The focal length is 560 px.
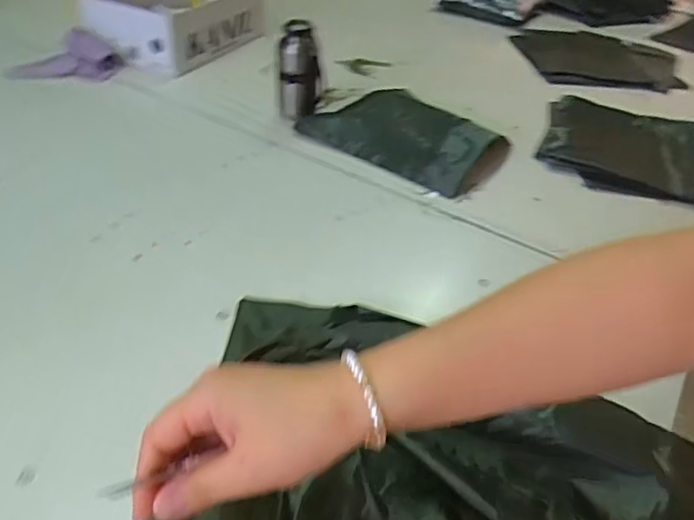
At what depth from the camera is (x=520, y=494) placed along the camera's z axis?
1.571 ft

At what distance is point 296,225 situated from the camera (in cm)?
78.2

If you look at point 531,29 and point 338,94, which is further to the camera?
point 531,29

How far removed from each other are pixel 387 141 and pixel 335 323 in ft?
1.300

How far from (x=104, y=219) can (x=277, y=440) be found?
0.566m

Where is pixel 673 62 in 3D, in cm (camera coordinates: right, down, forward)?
(85.6, -52.0, 148.5)

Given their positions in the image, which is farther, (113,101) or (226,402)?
(113,101)

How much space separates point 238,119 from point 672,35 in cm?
129.2

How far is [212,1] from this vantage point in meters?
1.473

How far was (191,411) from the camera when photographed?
0.275 m

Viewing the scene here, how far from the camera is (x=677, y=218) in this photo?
0.862 metres

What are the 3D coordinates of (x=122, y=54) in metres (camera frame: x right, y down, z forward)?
(-0.461, -0.422, 1.145)

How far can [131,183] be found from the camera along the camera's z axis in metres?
0.811

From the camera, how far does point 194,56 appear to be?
1121 millimetres

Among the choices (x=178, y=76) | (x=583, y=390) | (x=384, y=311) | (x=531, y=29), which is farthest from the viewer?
(x=531, y=29)

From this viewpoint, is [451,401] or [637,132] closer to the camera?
[451,401]

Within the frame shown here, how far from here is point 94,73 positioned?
1.121 meters

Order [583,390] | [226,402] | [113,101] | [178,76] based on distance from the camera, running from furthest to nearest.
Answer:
[178,76] > [113,101] > [583,390] > [226,402]

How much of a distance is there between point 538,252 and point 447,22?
3.253ft

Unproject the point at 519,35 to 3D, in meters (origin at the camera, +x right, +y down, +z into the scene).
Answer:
(0.447, -0.583, 1.461)

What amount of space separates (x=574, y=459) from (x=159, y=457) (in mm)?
345

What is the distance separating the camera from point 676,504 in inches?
17.22

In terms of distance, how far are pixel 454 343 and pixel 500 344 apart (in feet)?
0.081
